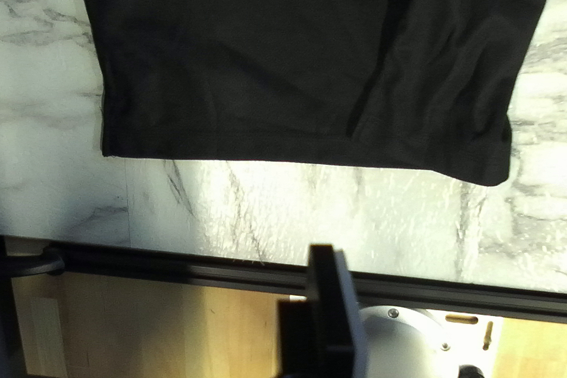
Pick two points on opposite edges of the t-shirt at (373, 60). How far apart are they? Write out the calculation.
True span ≈ 32.8 cm
Endpoints: (99, 60), (522, 60)
Apparent span = 522 - 99 = 423 px
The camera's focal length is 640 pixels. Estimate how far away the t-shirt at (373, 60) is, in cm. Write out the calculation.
Depth = focal length · true span / apparent span = 640 · 32.8 / 423 = 49.6 cm
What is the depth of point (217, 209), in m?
0.57
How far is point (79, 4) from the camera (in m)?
0.52
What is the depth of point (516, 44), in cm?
46.5
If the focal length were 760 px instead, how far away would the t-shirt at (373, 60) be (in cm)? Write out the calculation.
Depth = focal length · true span / apparent span = 760 · 32.8 / 423 = 58.9 cm
